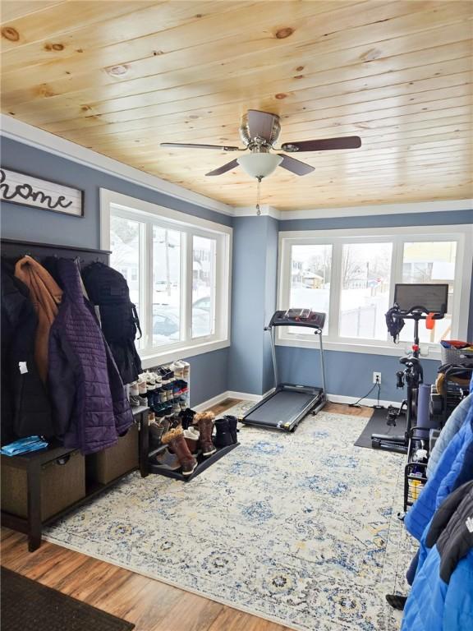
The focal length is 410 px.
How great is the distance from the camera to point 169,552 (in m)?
2.28

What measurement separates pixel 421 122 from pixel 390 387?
133 inches

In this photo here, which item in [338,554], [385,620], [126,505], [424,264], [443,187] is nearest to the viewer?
[385,620]

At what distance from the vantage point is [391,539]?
2441 millimetres

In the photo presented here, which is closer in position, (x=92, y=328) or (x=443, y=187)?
(x=92, y=328)

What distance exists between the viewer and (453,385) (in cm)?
273

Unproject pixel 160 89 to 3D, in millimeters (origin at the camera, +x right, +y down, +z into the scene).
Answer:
(-388, -1151, 2088)

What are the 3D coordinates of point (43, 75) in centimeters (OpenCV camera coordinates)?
(-92, -114, 195)

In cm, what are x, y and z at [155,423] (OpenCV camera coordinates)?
(-69, 92, 348)

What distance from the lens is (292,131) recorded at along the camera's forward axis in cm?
262

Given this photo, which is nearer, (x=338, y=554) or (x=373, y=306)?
(x=338, y=554)

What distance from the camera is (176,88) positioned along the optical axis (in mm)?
2066

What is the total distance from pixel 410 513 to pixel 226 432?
2.19 meters

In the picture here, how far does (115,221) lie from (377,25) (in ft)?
8.59

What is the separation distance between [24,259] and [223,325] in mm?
3129

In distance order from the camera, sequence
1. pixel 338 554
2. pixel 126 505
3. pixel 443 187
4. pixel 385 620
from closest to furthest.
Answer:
pixel 385 620
pixel 338 554
pixel 126 505
pixel 443 187

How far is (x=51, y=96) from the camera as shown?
2.18 metres

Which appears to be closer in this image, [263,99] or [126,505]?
[263,99]

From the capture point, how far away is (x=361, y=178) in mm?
3645

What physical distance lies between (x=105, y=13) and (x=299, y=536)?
2742 millimetres

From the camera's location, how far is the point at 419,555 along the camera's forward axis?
151cm

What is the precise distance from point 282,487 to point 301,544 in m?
0.66

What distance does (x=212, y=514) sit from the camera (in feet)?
8.70
